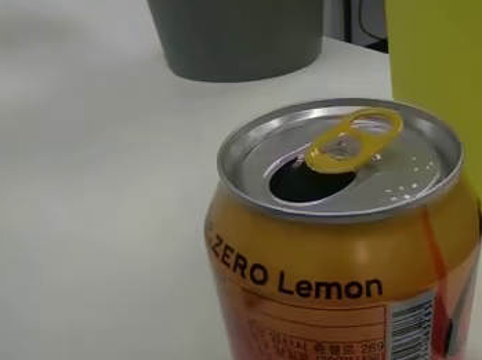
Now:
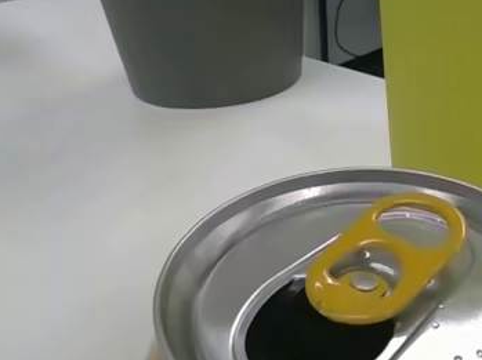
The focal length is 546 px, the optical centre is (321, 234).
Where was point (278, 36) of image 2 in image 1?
[300, 17]
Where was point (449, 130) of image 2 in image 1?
[435, 91]
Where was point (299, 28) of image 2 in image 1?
[318, 9]
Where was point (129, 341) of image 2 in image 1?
[174, 261]
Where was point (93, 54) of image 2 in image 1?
[132, 34]
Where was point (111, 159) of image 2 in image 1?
[153, 124]
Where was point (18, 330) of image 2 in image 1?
[86, 253]
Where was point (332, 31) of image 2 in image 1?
[356, 14]
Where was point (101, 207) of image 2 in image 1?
[147, 163]
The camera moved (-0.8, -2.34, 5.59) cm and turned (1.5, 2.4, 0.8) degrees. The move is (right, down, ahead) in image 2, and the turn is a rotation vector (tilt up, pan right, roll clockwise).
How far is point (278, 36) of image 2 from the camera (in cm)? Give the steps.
In image 1: (300, 17)
Lens distortion: small
With the camera's turn undone = (300, 17) rotated by (-1.5, -2.4, -0.8) degrees = (274, 33)
Parallax in x = 274 - 278 = -4 px, too small to triangulate
Depth ~ 45.1 cm
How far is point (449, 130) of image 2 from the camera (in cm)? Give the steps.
In image 1: (435, 91)
Lens distortion: small
With the camera's turn undone = (435, 91) rotated by (-1.5, -2.4, -0.8) degrees = (409, 106)
Parallax in x = 409 - 449 = -40 px
Pixels from centre = 409 - 321 = 88 px
Depth = (focal length * move right - pixels from centre * move ahead) / parallax = (546 * (-0.8) - 88 * 5.59) / (-40) = (-436.8 - 491.92) / (-40) = -928.72 / (-40) = 23.2 cm
